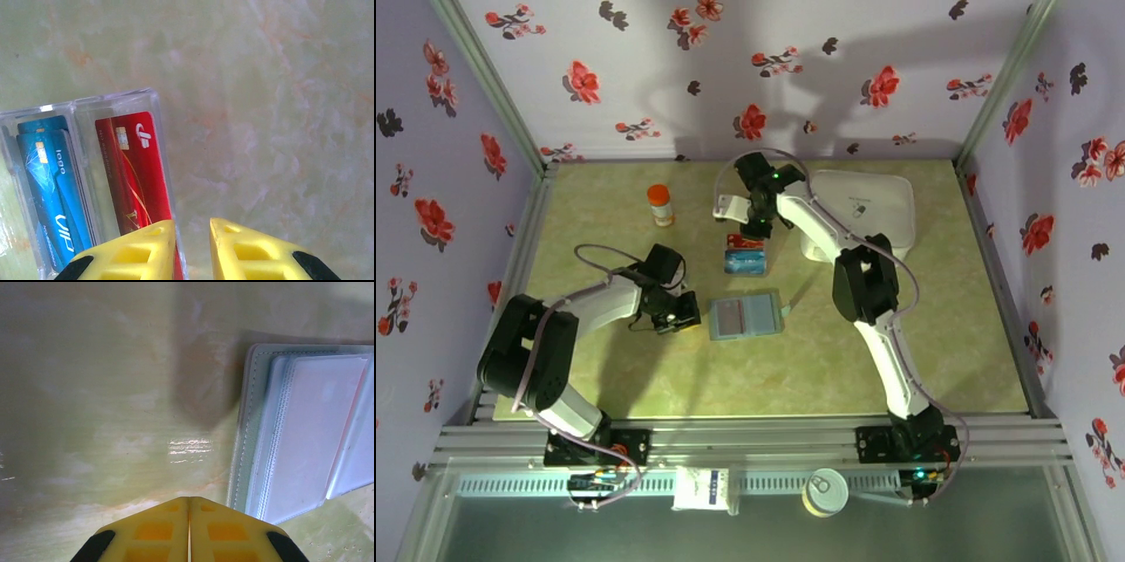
the red credit card at (136,175) depth along approach from the gripper tips (cm): 1.6
lateral and vertical TCP move to the red credit card at (136,175) (cm): left: 2.5 / up: 1.6
